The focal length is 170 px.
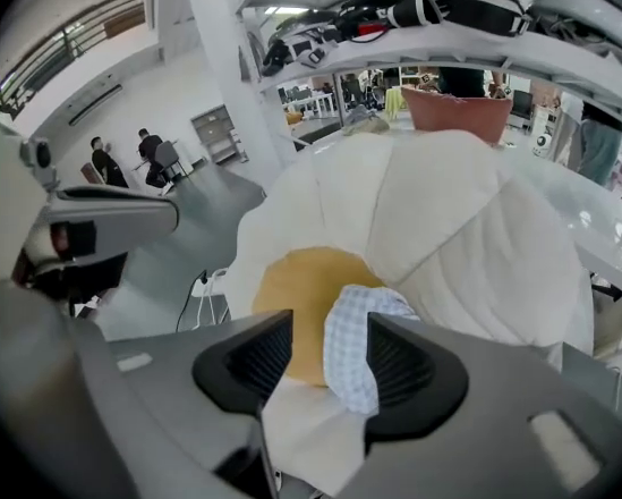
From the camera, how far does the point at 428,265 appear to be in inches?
11.17

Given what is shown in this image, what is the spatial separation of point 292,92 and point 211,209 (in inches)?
184.84

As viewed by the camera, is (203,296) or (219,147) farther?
(219,147)

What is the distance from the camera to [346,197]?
0.435 meters

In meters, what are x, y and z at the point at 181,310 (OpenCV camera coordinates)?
(-0.683, 0.330, 0.795)

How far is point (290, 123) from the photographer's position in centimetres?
119.1

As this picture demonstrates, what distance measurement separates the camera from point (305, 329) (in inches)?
15.23

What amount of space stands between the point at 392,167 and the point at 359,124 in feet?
2.338

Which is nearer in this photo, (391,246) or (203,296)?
(391,246)

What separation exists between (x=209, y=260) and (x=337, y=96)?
4.455ft

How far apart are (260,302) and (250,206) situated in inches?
39.05

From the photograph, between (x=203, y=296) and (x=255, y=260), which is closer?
(x=255, y=260)

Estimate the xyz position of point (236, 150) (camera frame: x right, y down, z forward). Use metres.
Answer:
(-1.890, -2.367, 3.652)

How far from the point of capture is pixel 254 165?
1028 mm

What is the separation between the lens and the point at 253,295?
49.9 cm

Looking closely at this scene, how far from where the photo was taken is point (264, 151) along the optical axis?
0.890 m

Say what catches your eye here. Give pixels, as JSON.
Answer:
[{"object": "cloth", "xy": [356, 353]}]

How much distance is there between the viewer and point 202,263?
99.6 cm
